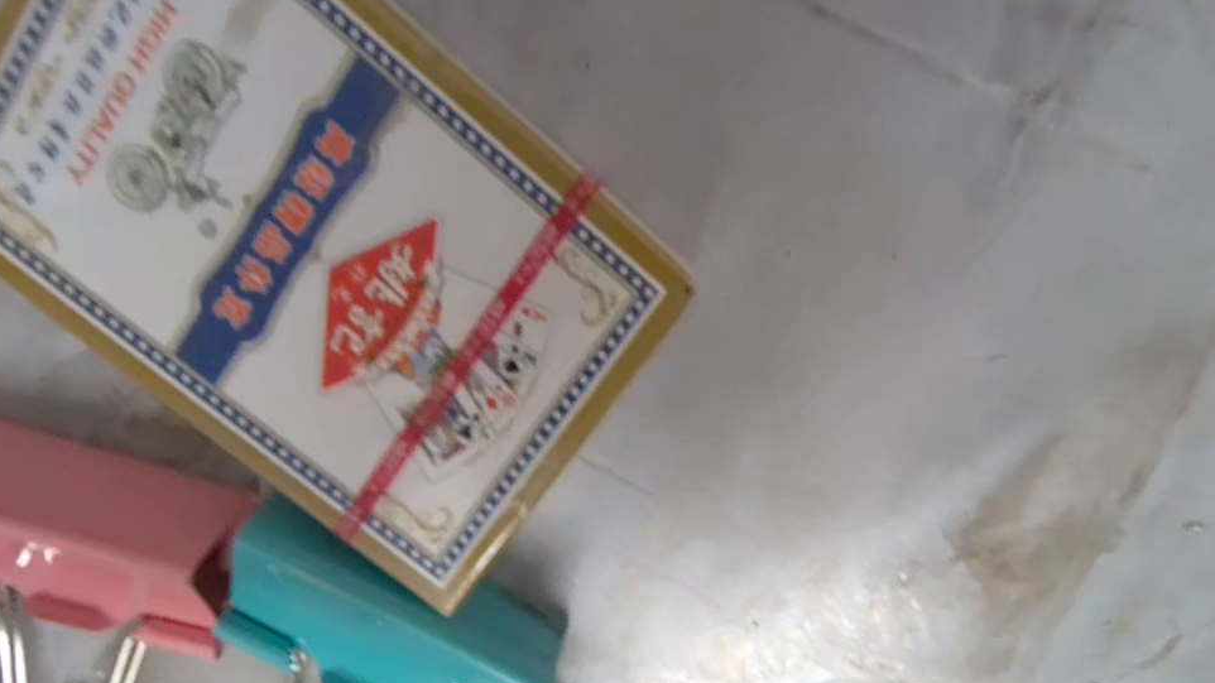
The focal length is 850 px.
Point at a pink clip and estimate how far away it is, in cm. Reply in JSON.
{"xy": [27, 509], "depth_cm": 12.3}
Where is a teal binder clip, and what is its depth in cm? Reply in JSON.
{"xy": [321, 609], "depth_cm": 13.0}
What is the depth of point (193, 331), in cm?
11.4
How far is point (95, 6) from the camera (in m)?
0.104
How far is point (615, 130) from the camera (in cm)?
12.5
